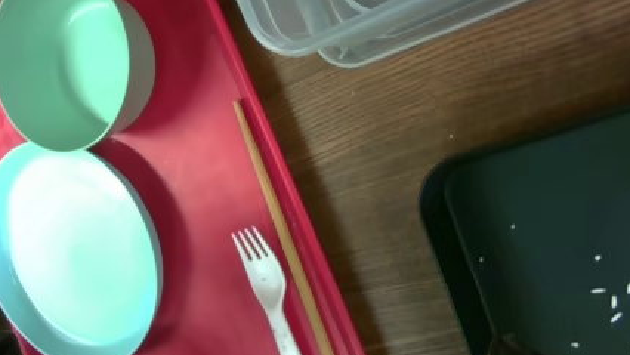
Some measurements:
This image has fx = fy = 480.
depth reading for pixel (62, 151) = 296 millimetres
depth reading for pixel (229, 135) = 310 millimetres
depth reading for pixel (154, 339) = 355 millimetres
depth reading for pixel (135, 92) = 286 millimetres
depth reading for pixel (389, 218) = 290 millimetres
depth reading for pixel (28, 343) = 391 millimetres
